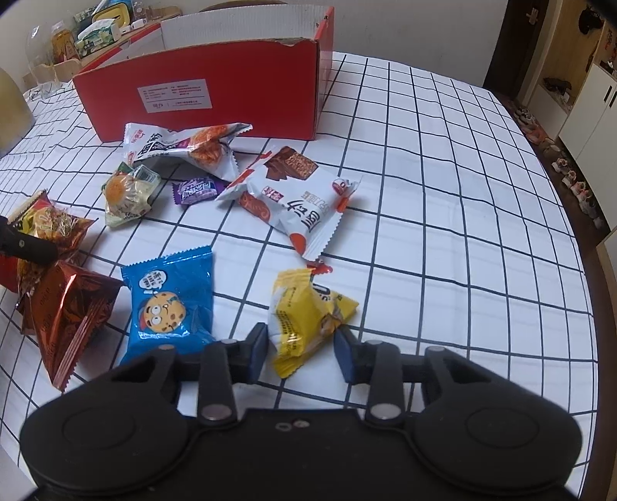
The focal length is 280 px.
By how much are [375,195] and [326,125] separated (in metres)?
0.111

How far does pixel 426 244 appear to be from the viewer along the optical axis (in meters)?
0.204

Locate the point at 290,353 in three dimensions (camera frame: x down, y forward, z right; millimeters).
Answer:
(43, 131, -6)

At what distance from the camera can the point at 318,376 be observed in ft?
0.518

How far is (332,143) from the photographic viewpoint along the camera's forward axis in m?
0.264

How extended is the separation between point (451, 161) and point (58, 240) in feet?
1.219

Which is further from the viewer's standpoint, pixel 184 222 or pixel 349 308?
pixel 184 222

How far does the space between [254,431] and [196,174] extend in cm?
24.1

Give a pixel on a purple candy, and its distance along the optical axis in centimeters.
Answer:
(197,189), 21.9 centimeters

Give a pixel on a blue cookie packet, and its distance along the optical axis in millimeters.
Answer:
(170,297), 151 millimeters

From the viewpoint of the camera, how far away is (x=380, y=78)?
354 millimetres

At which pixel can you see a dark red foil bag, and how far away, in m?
[66,312], 0.124 m

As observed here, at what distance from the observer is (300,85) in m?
0.209

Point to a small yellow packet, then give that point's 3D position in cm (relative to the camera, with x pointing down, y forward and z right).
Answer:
(309, 312), at (2.4, 13.5, 0.3)

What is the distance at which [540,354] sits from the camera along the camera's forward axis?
15.5 centimetres

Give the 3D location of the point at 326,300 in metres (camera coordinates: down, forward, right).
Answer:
(0.019, 0.144, 0.012)

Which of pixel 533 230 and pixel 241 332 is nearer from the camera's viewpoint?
pixel 241 332

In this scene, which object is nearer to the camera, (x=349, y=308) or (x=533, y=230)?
(x=349, y=308)

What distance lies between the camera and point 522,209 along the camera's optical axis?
8.97 inches

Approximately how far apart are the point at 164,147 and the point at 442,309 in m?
0.249

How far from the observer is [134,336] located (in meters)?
0.134

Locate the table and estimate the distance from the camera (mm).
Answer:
(444, 193), 233 mm

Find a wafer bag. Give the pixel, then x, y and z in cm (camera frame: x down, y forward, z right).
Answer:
[301,200], at (-4.1, 18.9, 0.0)
